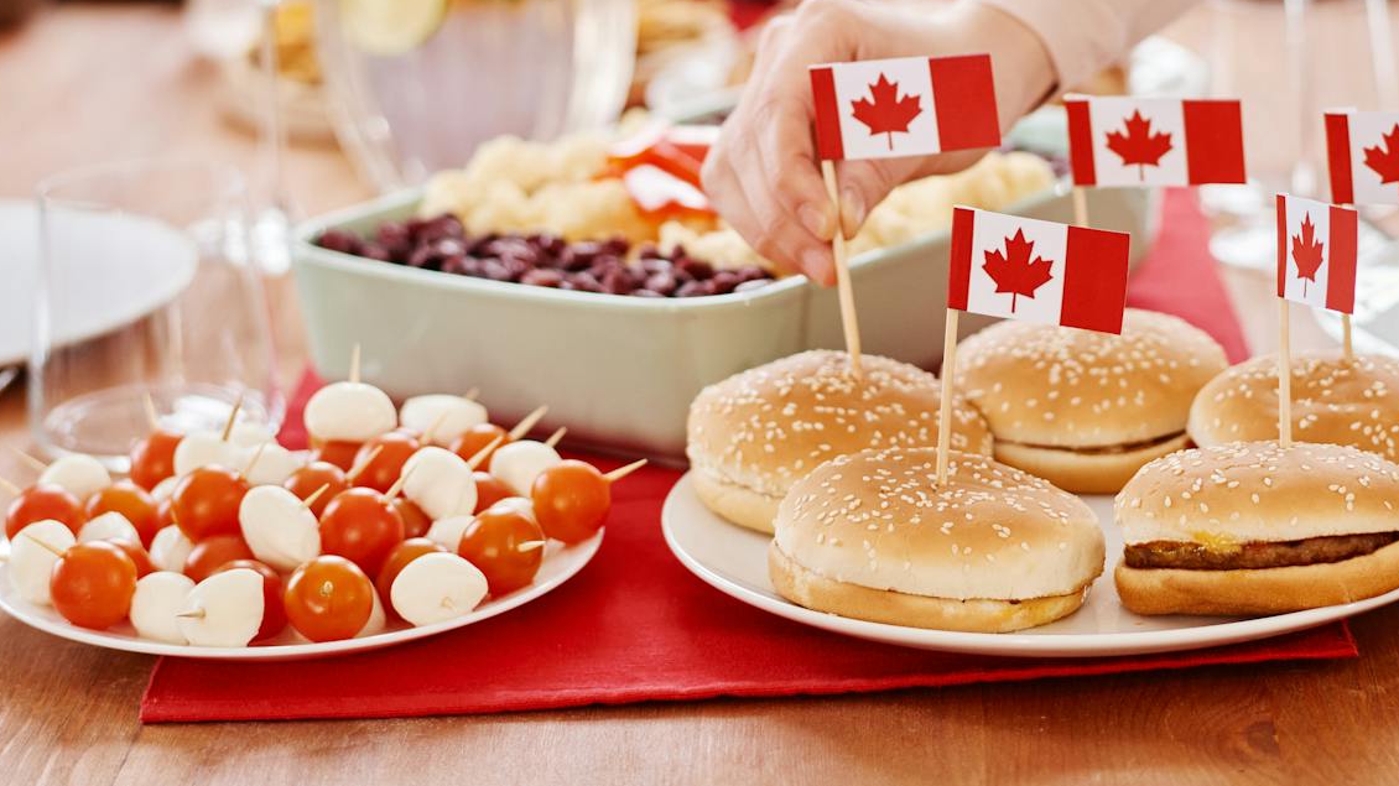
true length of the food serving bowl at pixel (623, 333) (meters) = 0.29
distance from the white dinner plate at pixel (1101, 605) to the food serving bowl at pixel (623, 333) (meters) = 0.22
